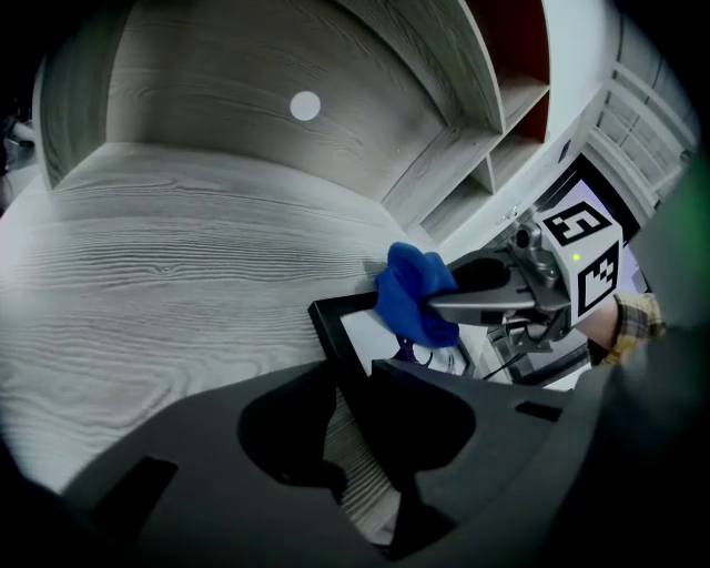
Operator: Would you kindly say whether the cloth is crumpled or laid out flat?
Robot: The cloth is crumpled.
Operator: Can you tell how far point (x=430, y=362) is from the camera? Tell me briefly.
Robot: From the lens, point (x=430, y=362) is about 157 mm away.
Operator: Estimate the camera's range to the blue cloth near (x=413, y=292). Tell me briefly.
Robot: From where the picture was taken, the blue cloth near (x=413, y=292) is about 161 mm away.
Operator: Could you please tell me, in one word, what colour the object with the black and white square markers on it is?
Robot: White
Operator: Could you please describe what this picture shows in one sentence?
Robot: A wide-angle view shows a hand-held gripper with marker patterns holding a blue cloth against a black-framed object on a pale wood-grain surface, with shelving behind and another gripper's dark jaws in the foreground.
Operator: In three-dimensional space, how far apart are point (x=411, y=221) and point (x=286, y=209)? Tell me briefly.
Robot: The estimated distance from point (x=286, y=209) to point (x=411, y=221) is 320 mm.
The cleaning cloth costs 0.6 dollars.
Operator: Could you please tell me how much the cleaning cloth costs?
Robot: The cleaning cloth costs 0.6 dollars.
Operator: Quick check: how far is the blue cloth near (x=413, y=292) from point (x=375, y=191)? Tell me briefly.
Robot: The distance of the blue cloth near (x=413, y=292) from point (x=375, y=191) is about 363 mm.
